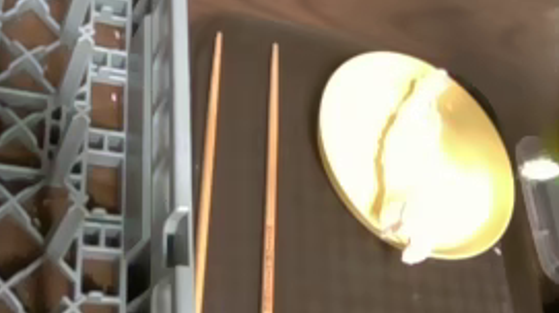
Query: Please report the distance between the lens and the spot at pixel <380, 209>. A rough figure will do. Reply in plain English.
Result: From the lens, the spot at pixel <380, 209> is about 53 cm away.
Query: Please report the distance between the lens and the spot at pixel <71, 27>. A rough figure will do. Reply in plain English.
Result: From the lens, the spot at pixel <71, 27> is about 44 cm away.
Query: Please report the distance between the lens and the spot at pixel <522, 62>. A rough figure will do. Reply in plain English.
Result: From the lens, the spot at pixel <522, 62> is about 71 cm away.
Query: Please report the distance between the lens and the spot at pixel <7, 58>. A rough figure will do. Reply in plain English.
Result: From the lens, the spot at pixel <7, 58> is about 43 cm away.
